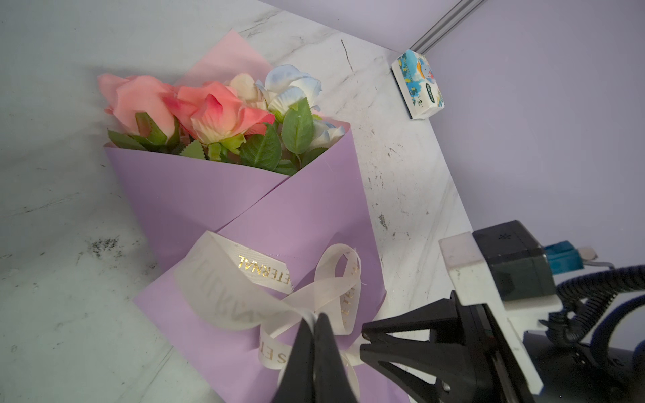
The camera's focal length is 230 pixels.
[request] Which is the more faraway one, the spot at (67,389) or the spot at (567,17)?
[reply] The spot at (567,17).
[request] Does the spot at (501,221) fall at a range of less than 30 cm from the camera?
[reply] No.
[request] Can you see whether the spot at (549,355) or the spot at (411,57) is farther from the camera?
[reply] The spot at (411,57).
